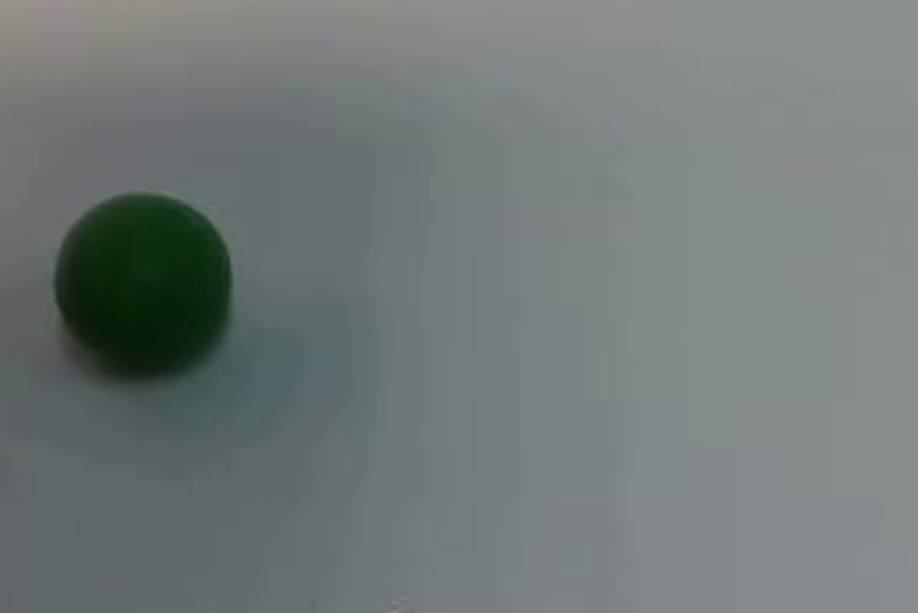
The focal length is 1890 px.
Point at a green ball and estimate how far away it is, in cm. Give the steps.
Location: (141, 269)
Edge pixels: (143, 194), (143, 374)
Size in the image = 374 − 194 = 180 px
Actual size ≈ 4.5 cm
Depth = focal length × actual size / size in the image = 1890 × 4.5 / 180 = 47.2 cm
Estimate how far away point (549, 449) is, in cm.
47.3
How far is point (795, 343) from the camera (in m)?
0.50
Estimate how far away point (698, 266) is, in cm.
51.6
